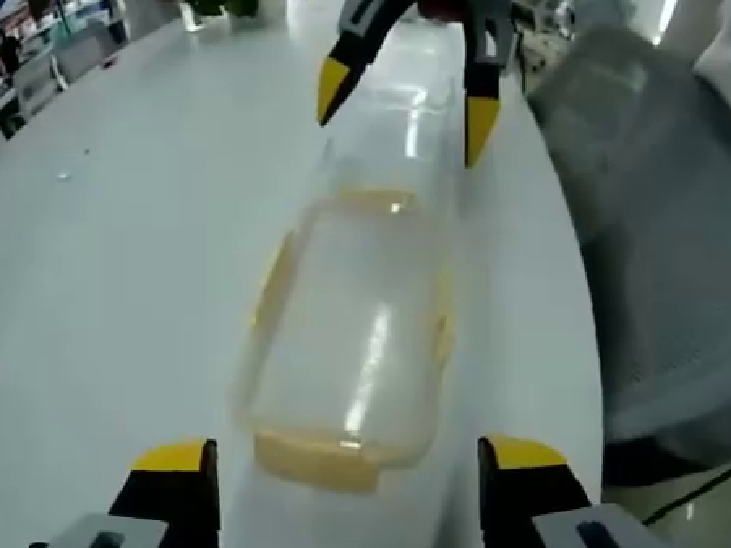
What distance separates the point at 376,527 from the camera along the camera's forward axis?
0.137m

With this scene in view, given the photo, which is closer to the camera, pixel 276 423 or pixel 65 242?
pixel 276 423

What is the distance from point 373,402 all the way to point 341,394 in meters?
0.018

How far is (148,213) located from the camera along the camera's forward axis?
264 mm

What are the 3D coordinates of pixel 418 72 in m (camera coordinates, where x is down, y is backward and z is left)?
(-0.288, -0.428, -0.079)

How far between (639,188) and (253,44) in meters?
0.676

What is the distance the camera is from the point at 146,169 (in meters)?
0.304

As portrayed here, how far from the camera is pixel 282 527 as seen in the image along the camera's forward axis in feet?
0.444

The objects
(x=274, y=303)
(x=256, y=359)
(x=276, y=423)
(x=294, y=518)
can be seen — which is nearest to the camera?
(x=294, y=518)

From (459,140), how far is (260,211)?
20.7 centimetres

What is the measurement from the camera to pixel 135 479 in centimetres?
6.7

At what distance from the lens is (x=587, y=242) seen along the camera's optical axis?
26.2 centimetres

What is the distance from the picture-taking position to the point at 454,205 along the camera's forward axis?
0.265 metres

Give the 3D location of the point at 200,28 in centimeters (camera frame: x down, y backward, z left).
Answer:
(-71.9, -72.4, 46.7)

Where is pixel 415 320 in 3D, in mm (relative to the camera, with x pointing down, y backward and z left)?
(28, -206, -30)

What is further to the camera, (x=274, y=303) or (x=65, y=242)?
(x=65, y=242)

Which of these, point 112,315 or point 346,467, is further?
point 112,315

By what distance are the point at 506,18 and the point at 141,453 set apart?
35.5 cm

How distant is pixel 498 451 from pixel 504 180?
0.828 ft

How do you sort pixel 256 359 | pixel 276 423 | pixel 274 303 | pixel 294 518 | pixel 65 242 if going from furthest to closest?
pixel 65 242 → pixel 274 303 → pixel 256 359 → pixel 276 423 → pixel 294 518

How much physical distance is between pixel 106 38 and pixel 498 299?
3245 mm

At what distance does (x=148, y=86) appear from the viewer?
46.9 cm

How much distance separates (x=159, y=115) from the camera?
0.381m
